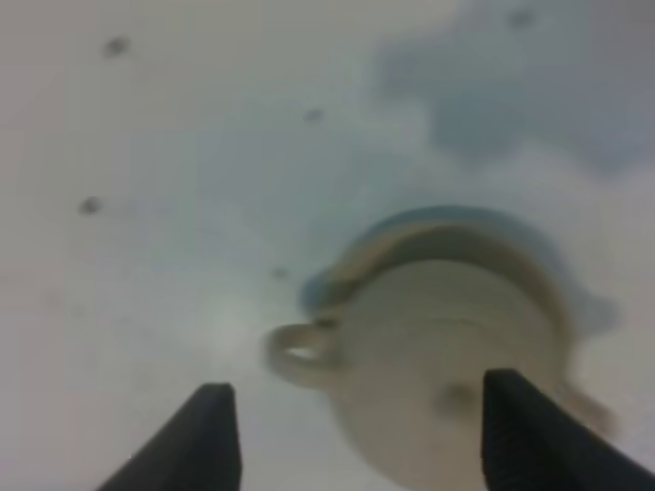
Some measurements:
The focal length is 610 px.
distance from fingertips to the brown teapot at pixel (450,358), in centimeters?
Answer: 13.4 centimeters
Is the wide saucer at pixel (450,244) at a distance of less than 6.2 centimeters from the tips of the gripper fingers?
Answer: no
